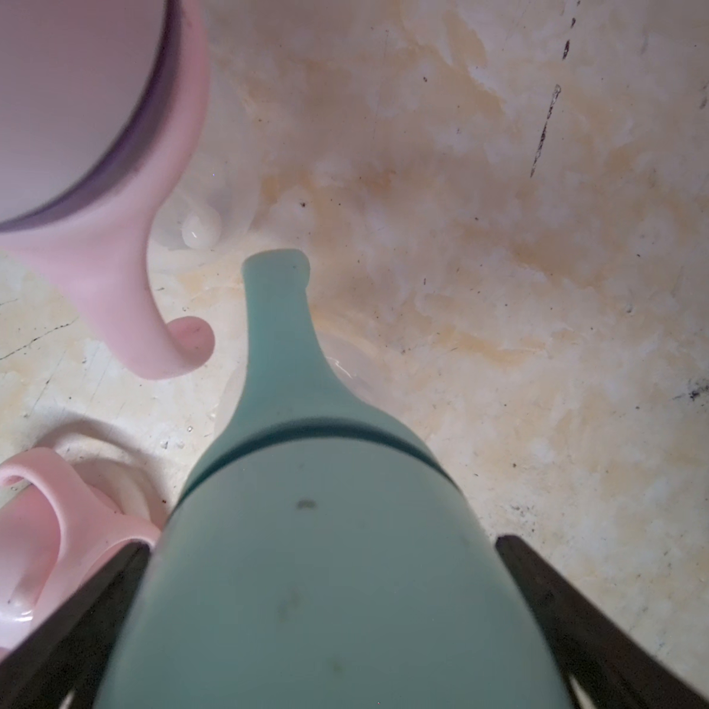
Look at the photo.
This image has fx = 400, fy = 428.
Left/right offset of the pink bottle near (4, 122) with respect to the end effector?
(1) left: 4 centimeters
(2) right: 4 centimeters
1
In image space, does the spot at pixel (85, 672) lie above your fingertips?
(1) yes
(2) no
2
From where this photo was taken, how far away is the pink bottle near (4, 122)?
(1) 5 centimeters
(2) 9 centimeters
1
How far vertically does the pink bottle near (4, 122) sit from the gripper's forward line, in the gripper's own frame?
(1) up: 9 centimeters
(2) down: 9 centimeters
1
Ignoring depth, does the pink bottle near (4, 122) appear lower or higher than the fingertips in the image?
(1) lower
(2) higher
2
